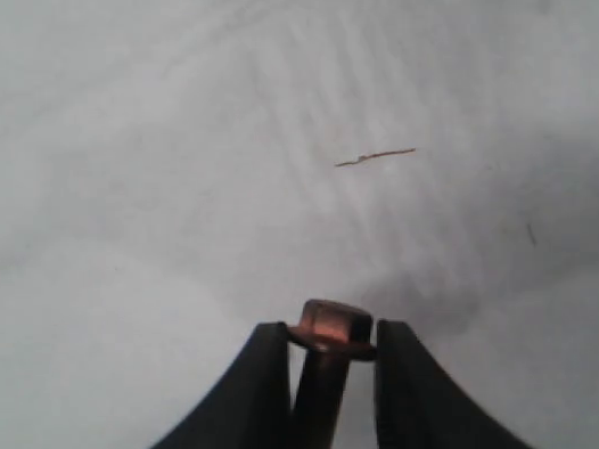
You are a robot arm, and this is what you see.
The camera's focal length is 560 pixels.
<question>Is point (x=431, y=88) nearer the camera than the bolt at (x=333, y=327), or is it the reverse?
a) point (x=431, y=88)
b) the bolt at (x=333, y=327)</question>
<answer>b) the bolt at (x=333, y=327)</answer>
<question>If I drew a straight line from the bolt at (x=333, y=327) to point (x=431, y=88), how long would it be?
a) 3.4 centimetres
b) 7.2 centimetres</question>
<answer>b) 7.2 centimetres</answer>
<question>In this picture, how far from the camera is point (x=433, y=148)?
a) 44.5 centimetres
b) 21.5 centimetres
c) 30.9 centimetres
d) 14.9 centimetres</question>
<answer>d) 14.9 centimetres</answer>
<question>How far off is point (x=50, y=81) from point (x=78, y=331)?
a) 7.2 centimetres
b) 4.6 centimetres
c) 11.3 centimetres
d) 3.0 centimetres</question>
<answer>a) 7.2 centimetres</answer>
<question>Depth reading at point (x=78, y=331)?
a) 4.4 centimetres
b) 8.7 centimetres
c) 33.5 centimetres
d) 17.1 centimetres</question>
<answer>d) 17.1 centimetres</answer>
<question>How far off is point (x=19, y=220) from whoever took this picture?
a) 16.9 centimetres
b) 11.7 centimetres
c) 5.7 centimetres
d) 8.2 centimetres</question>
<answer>a) 16.9 centimetres</answer>
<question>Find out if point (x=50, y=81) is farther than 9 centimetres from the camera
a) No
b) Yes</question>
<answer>b) Yes</answer>
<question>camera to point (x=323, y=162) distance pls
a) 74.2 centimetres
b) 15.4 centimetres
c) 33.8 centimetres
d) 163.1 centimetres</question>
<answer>b) 15.4 centimetres</answer>
